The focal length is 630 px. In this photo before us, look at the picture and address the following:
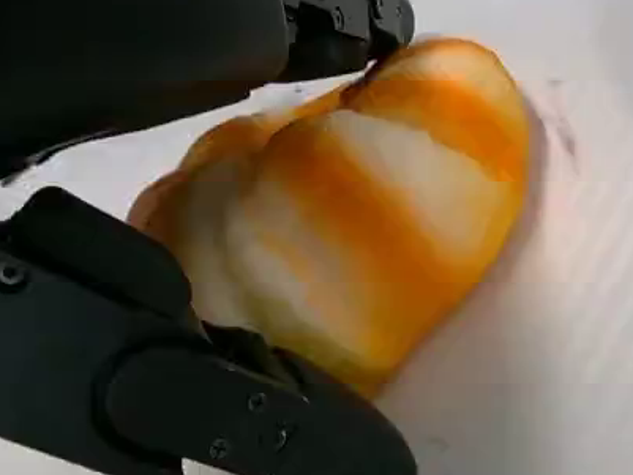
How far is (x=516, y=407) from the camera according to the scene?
0.109 meters

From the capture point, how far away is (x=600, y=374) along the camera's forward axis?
10.2cm

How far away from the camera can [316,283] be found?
0.113 meters

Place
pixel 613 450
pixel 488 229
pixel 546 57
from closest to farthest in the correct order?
pixel 613 450 → pixel 488 229 → pixel 546 57

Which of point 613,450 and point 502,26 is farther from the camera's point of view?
point 502,26

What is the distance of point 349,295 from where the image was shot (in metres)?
0.114

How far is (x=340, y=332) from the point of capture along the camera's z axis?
0.114 meters

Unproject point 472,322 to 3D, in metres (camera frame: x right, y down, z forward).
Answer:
(0.031, 0.017, 0.124)

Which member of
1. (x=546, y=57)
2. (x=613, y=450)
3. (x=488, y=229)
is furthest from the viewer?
(x=546, y=57)

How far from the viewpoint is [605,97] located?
0.131 m

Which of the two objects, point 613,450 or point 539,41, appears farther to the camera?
point 539,41

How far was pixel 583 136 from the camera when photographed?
0.130 metres

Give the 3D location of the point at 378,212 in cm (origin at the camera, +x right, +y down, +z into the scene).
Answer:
(1.1, -0.5, 11.4)

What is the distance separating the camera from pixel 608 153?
0.406 ft

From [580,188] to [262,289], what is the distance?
65 millimetres

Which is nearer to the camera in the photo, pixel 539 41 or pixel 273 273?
pixel 273 273

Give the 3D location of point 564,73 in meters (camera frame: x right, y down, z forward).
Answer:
(0.056, -0.038, 0.143)

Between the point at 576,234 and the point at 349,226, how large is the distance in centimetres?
4.4

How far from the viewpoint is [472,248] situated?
11.9cm

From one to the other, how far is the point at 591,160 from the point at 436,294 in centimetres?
4.2

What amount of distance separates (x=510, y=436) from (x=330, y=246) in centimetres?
4.5

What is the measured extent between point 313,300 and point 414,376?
3.0 centimetres
